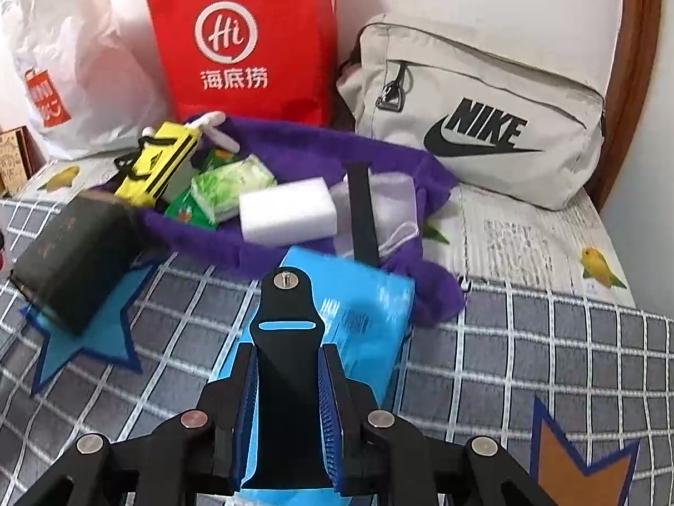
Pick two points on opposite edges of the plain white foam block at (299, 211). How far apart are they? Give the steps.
True span ≈ 8.1 cm
Edge pixels: (240, 223), (335, 205)
Span in the image = √((335 - 240)² + (223 - 205)²) = 97 px
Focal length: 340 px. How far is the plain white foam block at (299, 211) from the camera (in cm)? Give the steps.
Distance = focal length · true span / span in the image = 340 · 8.1 / 97 = 28.4 cm
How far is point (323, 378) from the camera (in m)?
0.105
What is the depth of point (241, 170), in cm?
32.9
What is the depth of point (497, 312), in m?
0.235
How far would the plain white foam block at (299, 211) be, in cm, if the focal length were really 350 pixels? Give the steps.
Distance = focal length · true span / span in the image = 350 · 8.1 / 97 = 29.2 cm
